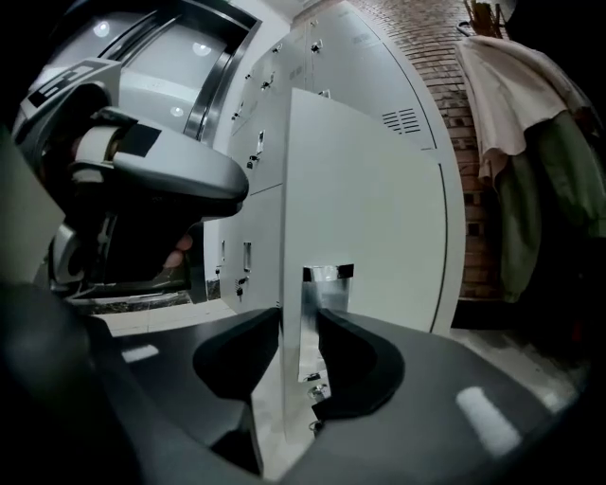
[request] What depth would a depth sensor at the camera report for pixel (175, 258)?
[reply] 8.6cm
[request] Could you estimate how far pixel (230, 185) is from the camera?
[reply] 7.3cm
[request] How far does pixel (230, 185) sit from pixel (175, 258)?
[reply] 7.1cm
